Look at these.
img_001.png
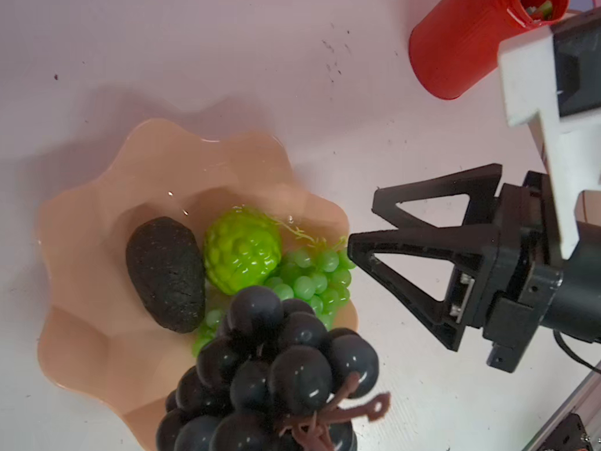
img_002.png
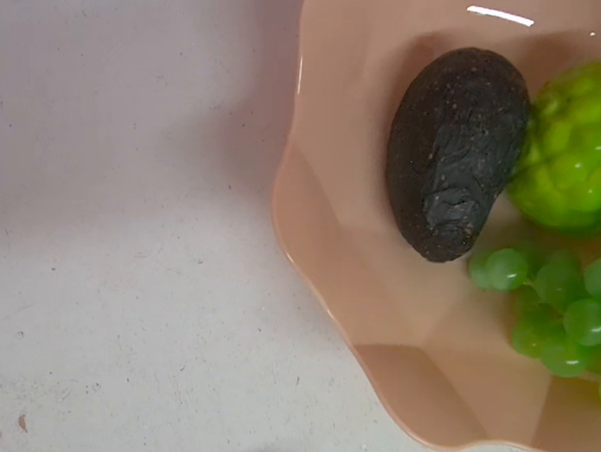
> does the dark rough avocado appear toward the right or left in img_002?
Right
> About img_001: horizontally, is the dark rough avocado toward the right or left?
Left
